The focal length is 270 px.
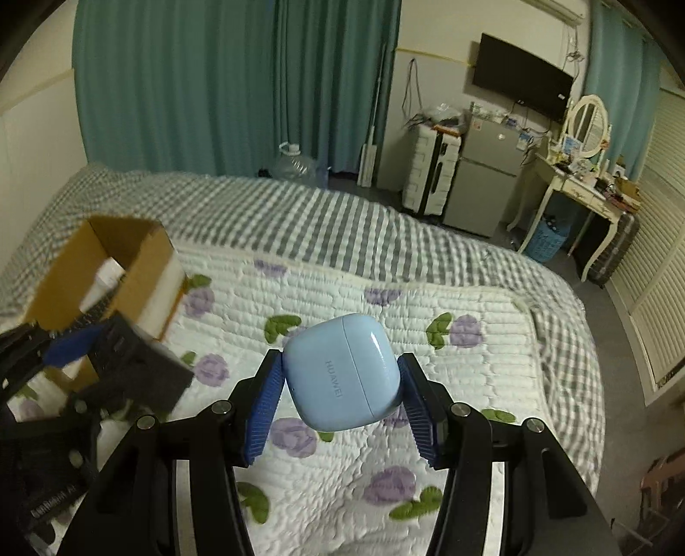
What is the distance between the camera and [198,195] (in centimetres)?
44.8

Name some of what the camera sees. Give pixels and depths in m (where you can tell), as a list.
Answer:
- floral quilt [428,335]: 0.294 m
- charger [139,365]
- grey checked blanket [298,213]: 0.400 m
- light blue earbud case [341,388]: 0.095 m

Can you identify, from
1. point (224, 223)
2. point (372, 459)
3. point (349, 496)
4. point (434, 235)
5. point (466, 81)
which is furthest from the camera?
point (466, 81)

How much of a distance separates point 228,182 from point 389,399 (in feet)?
1.718

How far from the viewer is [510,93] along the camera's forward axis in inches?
47.27

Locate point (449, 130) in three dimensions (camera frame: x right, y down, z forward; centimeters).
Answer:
(61.8, -85.6, 128.7)

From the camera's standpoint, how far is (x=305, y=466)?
0.675ft

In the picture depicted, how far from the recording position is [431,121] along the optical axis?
1.402m

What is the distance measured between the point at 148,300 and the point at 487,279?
0.456 metres

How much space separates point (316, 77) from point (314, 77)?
0.015 meters

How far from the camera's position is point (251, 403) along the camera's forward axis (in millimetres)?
77

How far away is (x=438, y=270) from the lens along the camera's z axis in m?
0.374

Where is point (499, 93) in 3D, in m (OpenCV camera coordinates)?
(1.046, -1.252, 1.236)

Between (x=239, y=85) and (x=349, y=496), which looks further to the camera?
(x=239, y=85)

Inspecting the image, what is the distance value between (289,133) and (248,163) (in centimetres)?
48.0

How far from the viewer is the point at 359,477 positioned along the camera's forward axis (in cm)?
19.7

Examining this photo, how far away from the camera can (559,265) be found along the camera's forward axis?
5.117ft

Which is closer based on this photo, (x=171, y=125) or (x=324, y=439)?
(x=324, y=439)
